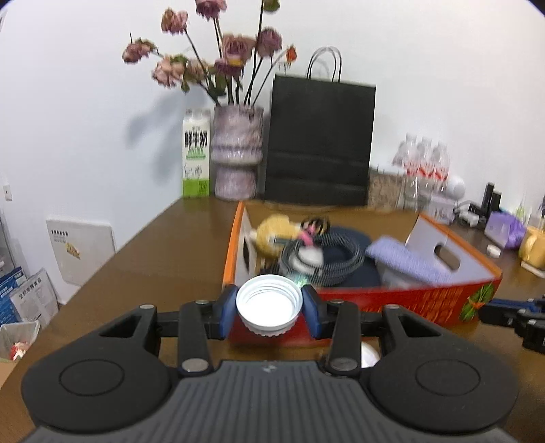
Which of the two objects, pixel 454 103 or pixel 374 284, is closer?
pixel 374 284

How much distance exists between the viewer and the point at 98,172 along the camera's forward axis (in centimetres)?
75.2

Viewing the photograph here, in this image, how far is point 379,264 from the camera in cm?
30.3

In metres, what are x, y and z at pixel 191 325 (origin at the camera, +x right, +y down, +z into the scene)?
(-0.027, 0.034, 0.081)

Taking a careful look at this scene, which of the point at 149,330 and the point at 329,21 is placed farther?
the point at 329,21

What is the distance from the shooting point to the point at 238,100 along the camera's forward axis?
559 millimetres

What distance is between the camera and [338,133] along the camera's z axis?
0.575 meters

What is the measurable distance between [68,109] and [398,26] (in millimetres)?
1181

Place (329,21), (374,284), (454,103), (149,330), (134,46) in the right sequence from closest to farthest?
(149,330)
(374,284)
(134,46)
(329,21)
(454,103)

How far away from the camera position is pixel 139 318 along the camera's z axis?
8.5 cm

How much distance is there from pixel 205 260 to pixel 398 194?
531 mm

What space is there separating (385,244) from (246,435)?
325 millimetres

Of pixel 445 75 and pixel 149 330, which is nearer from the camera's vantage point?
pixel 149 330

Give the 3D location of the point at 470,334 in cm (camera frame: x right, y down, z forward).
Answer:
(24.8, 13.2, 22.2)

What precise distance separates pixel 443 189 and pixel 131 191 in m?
1.028

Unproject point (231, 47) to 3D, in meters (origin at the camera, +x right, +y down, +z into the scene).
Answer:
(-0.080, -0.366, 0.417)

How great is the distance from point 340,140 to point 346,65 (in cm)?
25.4

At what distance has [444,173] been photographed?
2.123ft

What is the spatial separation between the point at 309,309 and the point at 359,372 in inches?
2.43

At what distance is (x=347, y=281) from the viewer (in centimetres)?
25.3

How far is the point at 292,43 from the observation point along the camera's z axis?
57.9 centimetres

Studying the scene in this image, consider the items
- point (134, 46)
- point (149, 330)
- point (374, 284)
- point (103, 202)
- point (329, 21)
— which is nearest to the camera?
point (149, 330)

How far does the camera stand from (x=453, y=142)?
64.8 cm
